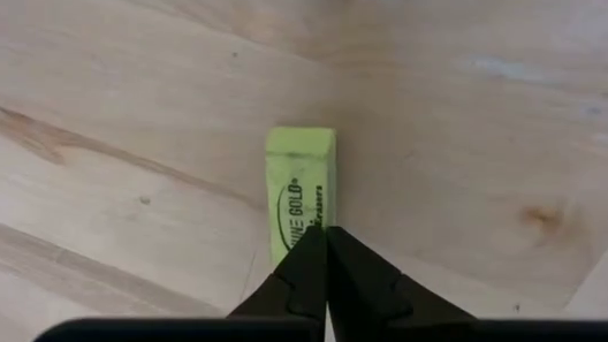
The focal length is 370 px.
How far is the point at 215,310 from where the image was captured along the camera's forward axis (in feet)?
0.444

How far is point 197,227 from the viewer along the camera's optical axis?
125mm

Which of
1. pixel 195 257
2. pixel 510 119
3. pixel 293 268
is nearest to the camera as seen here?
pixel 293 268

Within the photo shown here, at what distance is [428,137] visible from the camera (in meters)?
0.105

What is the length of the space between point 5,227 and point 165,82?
94mm

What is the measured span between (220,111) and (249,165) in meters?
0.019

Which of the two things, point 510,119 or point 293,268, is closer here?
point 293,268

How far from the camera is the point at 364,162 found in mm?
110

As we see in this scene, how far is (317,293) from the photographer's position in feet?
0.215

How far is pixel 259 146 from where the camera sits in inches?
4.44

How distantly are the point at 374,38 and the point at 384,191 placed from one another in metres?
0.043

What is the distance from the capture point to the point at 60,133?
122 millimetres

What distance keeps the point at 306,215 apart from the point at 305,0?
5.8cm

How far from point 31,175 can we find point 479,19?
151 millimetres

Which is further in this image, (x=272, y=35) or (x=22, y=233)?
(x=22, y=233)

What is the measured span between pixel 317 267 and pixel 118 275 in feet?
0.320

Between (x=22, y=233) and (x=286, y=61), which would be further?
(x=22, y=233)

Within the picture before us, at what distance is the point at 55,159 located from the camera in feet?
0.410

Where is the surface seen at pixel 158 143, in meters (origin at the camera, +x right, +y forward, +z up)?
(-0.047, 0.117, 0.009)

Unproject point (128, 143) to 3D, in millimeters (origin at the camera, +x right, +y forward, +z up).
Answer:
(-58, 119, 9)

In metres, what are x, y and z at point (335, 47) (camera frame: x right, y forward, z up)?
(0.008, 0.101, 0.033)

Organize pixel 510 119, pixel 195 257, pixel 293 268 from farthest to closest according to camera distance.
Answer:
pixel 195 257 → pixel 510 119 → pixel 293 268

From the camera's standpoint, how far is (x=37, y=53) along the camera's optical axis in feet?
0.373
